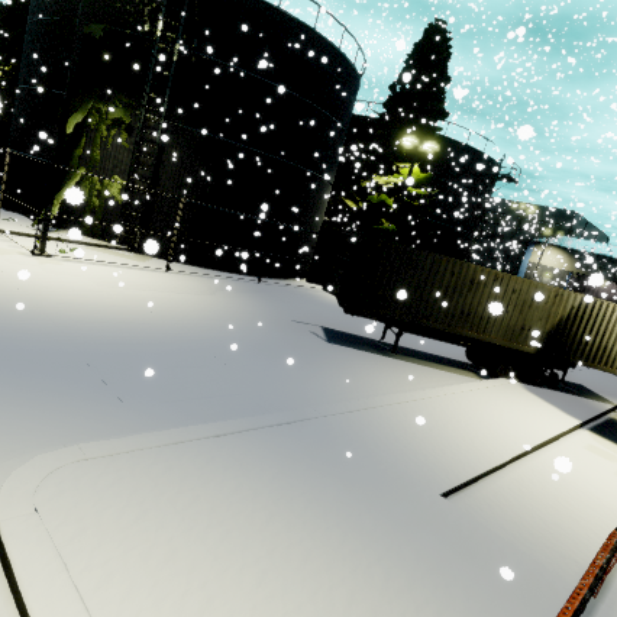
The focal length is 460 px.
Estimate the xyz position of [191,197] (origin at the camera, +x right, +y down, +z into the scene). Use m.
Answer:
(-5.37, -5.11, 21.40)

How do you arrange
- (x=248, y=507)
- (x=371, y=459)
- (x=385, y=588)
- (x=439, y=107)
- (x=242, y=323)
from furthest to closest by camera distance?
(x=439, y=107) → (x=242, y=323) → (x=371, y=459) → (x=248, y=507) → (x=385, y=588)

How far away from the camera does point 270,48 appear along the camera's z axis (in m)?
20.9

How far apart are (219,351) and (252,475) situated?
5709mm

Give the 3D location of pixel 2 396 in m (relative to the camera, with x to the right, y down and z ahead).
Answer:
(-4.56, 1.31, 6.97)

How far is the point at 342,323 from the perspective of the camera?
19.1 m

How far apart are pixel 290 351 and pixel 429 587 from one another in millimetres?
8609

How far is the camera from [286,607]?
4.30 m

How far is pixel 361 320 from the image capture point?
20.9 metres

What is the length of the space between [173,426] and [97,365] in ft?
8.15

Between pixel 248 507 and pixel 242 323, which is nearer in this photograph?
pixel 248 507

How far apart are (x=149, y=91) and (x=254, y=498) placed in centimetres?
1956

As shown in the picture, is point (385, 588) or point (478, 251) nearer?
point (385, 588)

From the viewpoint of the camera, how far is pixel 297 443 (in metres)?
7.43

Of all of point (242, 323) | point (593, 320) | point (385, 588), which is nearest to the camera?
point (385, 588)

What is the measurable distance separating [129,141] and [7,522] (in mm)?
19325

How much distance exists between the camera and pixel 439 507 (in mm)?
6702

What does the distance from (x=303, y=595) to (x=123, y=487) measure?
2.32 m

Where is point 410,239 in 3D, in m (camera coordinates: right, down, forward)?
(7.05, -4.71, 31.71)

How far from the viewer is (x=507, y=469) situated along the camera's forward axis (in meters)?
9.02

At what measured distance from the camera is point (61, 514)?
4.66 m

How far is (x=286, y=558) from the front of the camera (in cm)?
490

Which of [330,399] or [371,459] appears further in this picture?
[330,399]
